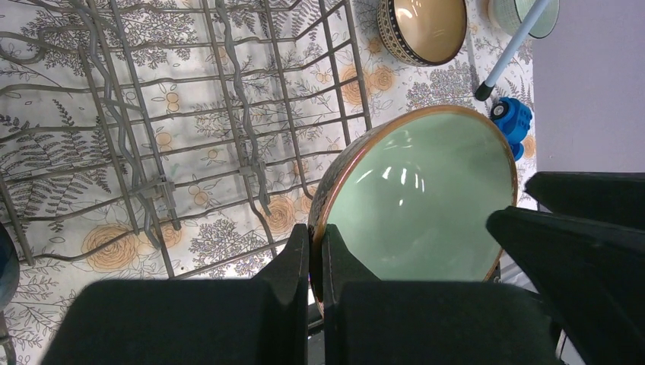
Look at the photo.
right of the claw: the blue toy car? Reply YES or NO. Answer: YES
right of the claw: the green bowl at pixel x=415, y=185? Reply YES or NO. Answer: YES
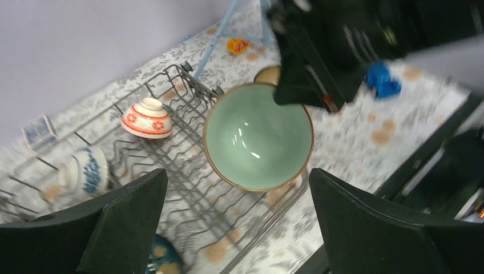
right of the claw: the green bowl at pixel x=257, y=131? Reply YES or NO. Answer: YES
